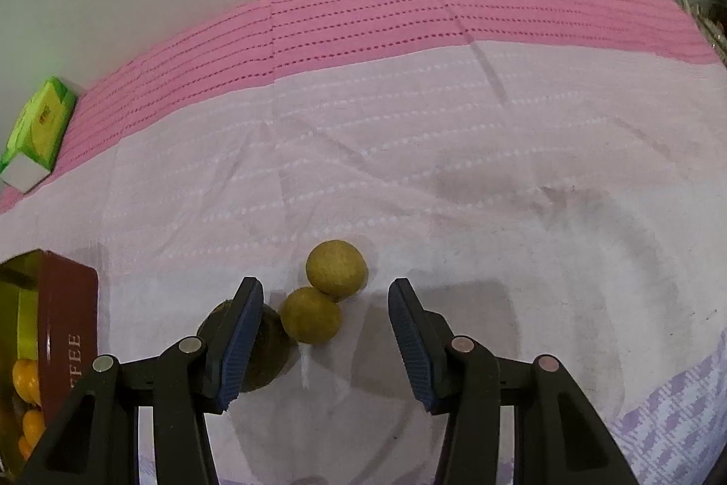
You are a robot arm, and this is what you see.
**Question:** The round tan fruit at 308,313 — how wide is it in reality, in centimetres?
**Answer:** 2.6

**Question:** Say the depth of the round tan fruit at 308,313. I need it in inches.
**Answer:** 4.8

